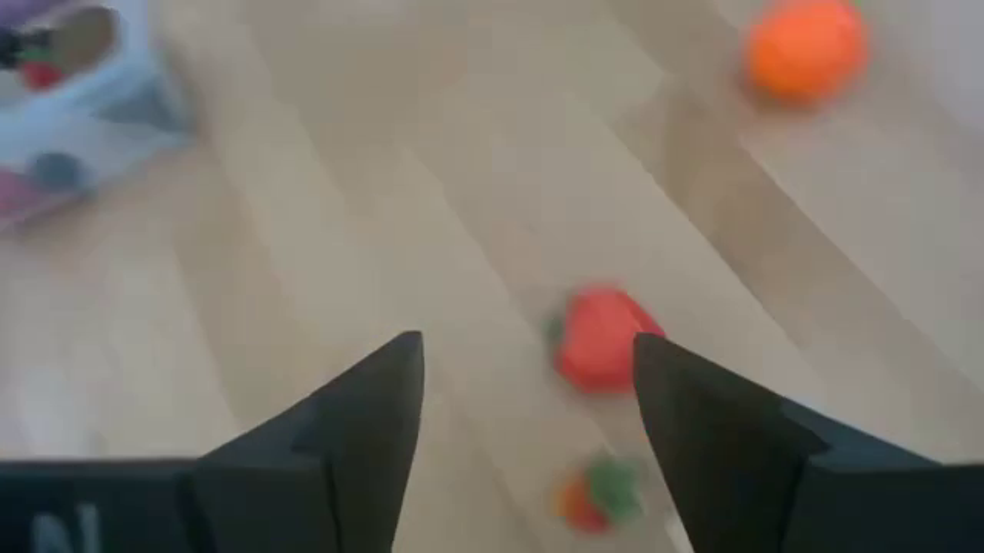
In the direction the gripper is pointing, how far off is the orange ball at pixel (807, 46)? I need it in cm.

16.8 cm

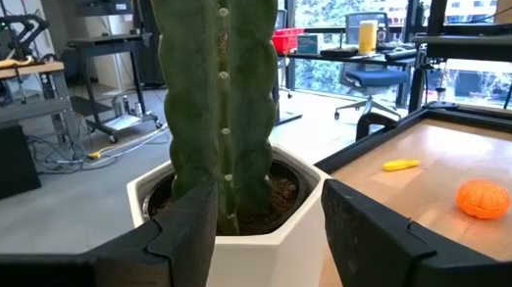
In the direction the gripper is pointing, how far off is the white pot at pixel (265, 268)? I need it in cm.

3.6 cm

